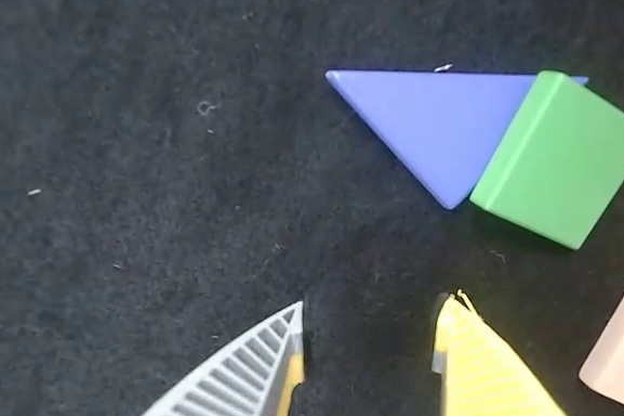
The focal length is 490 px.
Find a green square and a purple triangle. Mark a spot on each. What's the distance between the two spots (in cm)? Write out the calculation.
Green square: at (568, 151), depth ~ 12.0 cm
Purple triangle: at (443, 121), depth ~ 12.7 cm
Gap across the image ~ 3.0 cm
Depth gap = 12.7 - 12.0 = 0.7 cm
Total distance = sqrt(gap across the image**2 + depth gap**2) = sqrt(3.0**2 + 0.7**2) = 3.1 cm
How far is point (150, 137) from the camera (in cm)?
13.3
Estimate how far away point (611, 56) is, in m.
0.129
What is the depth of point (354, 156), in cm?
13.4
